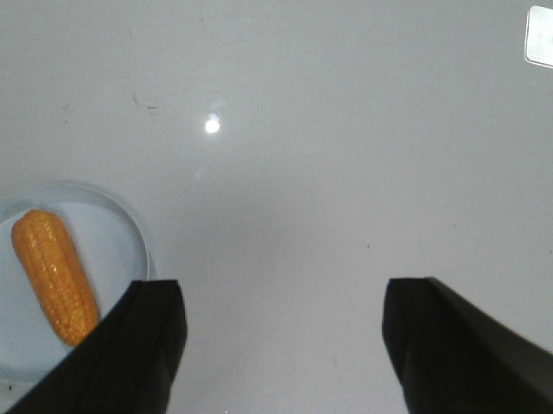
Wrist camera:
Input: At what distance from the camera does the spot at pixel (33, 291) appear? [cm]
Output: 40.0 cm.
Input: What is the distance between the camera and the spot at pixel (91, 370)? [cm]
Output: 7.9 cm.
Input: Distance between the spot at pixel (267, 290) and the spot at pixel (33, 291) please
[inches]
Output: 8.6 in.
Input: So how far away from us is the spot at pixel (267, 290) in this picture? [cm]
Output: 41.0 cm.
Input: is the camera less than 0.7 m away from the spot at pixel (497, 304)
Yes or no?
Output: Yes.
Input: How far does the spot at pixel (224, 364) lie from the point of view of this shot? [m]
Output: 0.387 m.
